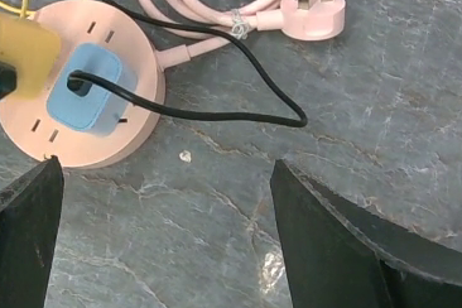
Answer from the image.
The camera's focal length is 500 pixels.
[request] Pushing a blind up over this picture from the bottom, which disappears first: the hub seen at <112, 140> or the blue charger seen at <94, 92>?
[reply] The hub
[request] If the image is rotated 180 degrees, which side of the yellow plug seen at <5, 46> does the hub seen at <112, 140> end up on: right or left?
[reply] Left
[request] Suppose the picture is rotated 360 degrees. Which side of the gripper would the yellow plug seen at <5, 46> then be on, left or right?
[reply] Left
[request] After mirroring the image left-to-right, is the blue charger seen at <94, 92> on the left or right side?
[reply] Right
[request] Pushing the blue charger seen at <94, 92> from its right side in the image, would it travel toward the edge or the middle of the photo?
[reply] The edge
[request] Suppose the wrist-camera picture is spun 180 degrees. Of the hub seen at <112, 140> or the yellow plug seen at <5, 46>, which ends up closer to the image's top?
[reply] The hub
